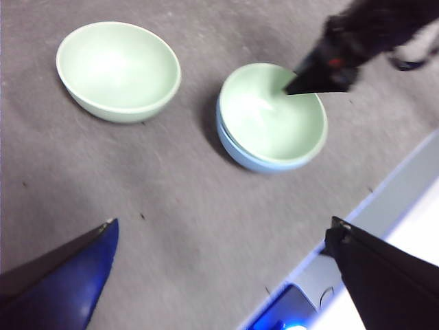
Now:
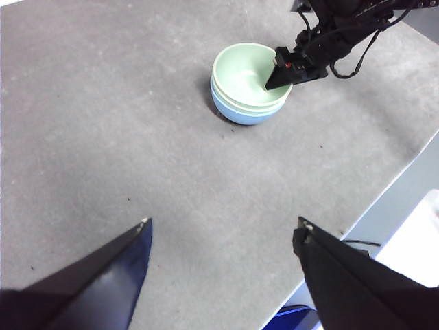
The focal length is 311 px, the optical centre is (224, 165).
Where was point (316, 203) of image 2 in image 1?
[345, 157]
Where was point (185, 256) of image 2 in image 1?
[206, 192]
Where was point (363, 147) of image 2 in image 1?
[392, 109]
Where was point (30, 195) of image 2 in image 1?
[26, 102]
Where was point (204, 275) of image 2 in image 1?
[226, 215]
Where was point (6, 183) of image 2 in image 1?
out of view
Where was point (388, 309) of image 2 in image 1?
on the gripper
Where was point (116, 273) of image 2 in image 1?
on the gripper
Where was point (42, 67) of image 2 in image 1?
out of view
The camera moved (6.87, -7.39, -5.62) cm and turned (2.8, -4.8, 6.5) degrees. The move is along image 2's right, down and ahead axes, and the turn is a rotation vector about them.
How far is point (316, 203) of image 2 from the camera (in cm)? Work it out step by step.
In image 1: (345, 157)
Lens distortion: small
With the camera's turn undone = (345, 157) rotated by (-2.8, 4.8, -6.5) degrees = (375, 157)
Parallax in x = 375 - 316 = 59 px
Pixels from centre = 375 - 224 = 151 px
Depth = (focal length × move right - pixels from centre × move ahead) / parallax = (311 × 6.87 - 151 × (-5.62)) / 59 = (2136.57 - (-848.62)) / 59 = 2985.19 / 59 = 50.6 cm
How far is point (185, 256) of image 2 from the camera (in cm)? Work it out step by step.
In image 1: (206, 192)
Lens distortion: small
With the camera's turn undone = (206, 192) rotated by (-2.8, 4.8, -6.5) degrees = (236, 208)
Parallax in x = 236 - 185 = 51 px
Pixels from centre = 236 - 224 = 12 px
Depth = (focal length × move right - pixels from centre × move ahead) / parallax = (311 × 6.87 - 12 × (-5.62)) / 51 = (2136.57 - (-67.44)) / 51 = 2204.01 / 51 = 43.2 cm
